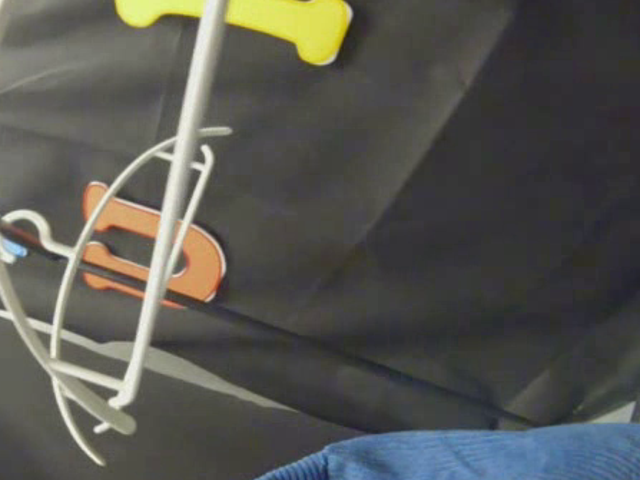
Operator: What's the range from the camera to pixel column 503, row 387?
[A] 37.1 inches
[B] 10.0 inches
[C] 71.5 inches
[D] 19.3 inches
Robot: [A] 37.1 inches
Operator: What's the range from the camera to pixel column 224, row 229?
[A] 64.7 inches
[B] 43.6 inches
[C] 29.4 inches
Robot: [C] 29.4 inches
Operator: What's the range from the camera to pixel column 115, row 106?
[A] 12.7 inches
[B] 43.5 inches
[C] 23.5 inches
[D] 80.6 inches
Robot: [C] 23.5 inches
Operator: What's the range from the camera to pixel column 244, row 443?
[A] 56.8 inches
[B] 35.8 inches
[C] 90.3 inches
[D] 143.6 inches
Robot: [B] 35.8 inches
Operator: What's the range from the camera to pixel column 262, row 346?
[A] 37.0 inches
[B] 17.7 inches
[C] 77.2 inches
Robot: [A] 37.0 inches
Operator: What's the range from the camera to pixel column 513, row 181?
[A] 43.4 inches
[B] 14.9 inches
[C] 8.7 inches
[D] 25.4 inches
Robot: [D] 25.4 inches
